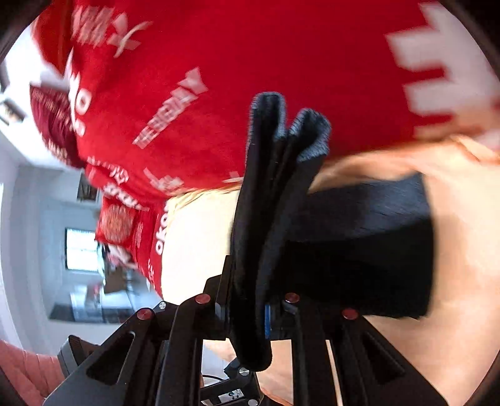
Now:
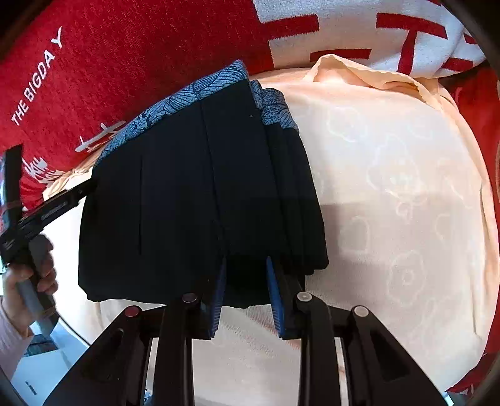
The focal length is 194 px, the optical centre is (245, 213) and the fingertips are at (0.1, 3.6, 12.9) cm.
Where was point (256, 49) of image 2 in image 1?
[402, 128]
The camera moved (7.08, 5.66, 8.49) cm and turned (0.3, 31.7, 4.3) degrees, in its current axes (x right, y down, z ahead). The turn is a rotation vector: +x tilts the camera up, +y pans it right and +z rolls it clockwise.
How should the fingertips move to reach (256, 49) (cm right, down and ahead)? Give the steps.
Match in image 1: (402, 128)
Lens distortion: too large to triangulate
Depth by eye: about 14.1 cm
Right of the camera: about 1.1 cm
Down from the camera: about -16.4 cm
From the fingertips = (right, down, depth) - fingertips = (1.1, -16.4, 14.1) - (0.1, 3.6, 12.9) = (1.0, -20.0, 1.2) cm
Between the fingers? no
